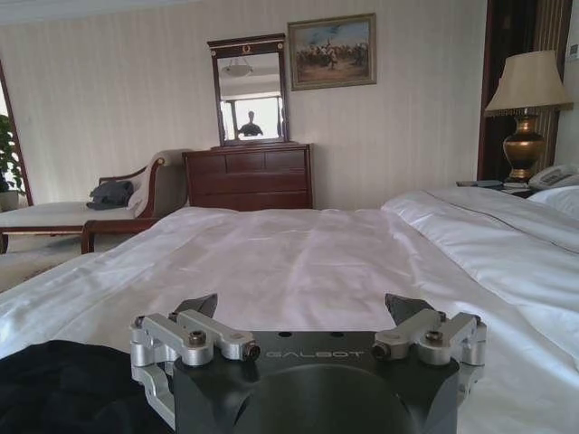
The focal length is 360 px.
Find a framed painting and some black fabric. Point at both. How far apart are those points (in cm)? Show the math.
Framed painting: at (332, 50), depth ≈ 328.2 cm
Black fabric: at (111, 194), depth ≈ 332.3 cm
Difference across the image ≈ 247.4 cm
Depth difference = 332.3 - 328.2 = 4.1 cm
Total distance = √(difference across the image² + depth difference²) = √(247.4² + 4.1²) = 247.4 cm
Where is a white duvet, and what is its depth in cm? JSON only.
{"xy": [493, 255], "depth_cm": 75.5}
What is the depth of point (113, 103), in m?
3.675
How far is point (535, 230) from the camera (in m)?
0.811
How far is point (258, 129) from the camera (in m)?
3.519
